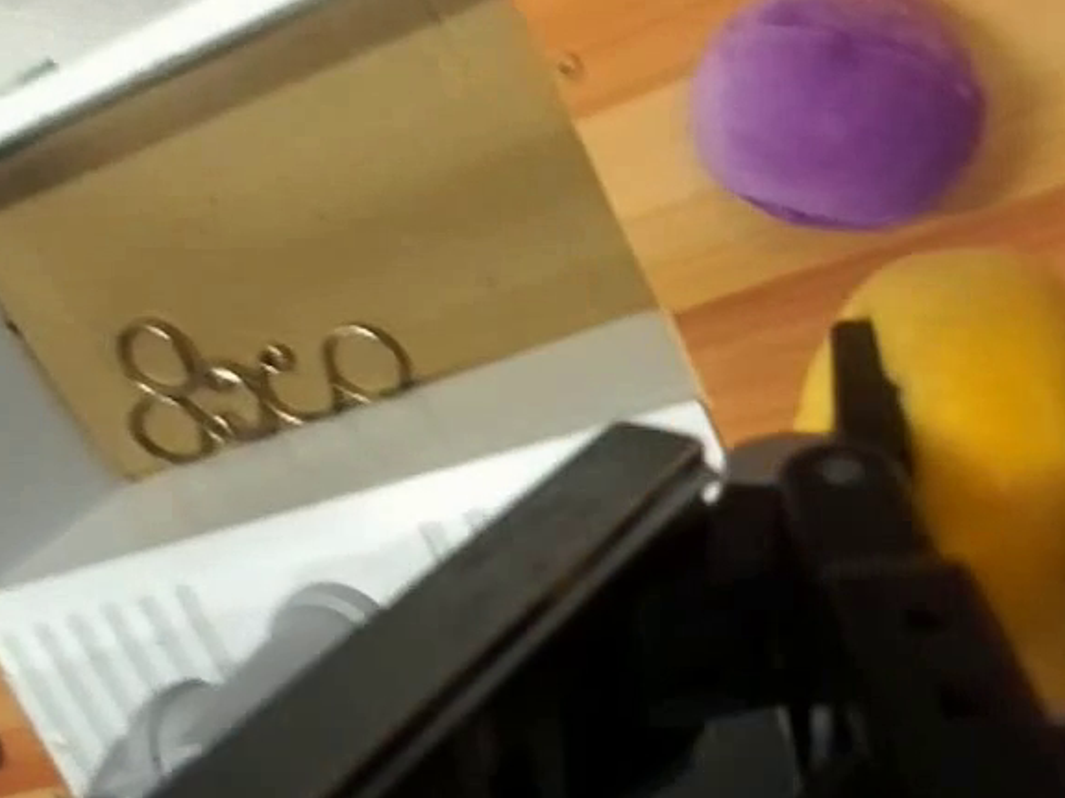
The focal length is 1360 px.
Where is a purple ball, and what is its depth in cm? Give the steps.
Position in the image: (836, 91)
Opposite edges: (692, 104), (984, 104)
Size in pixels = 984 - 692 = 292 px
Actual size: about 6.7 cm
Distance = focal length * actual size / size in pixels = 1360 * 6.7 / 292 = 31.2 cm
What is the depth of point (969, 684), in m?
0.091
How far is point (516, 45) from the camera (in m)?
0.468
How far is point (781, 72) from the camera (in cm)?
30.2
